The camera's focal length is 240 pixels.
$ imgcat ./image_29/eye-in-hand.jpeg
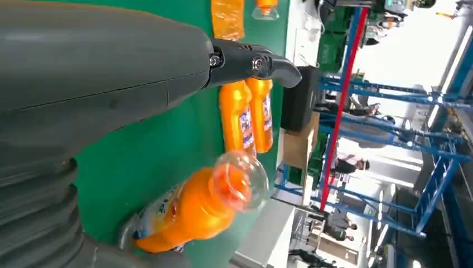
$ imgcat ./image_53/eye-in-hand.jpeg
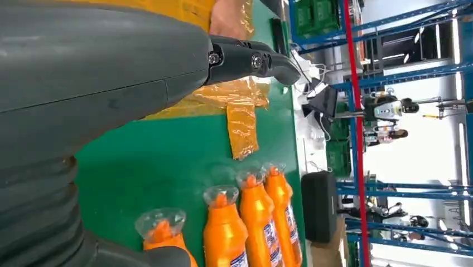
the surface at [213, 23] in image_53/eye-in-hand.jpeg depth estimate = 45.0 cm
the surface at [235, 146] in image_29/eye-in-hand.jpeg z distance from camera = 59.0 cm
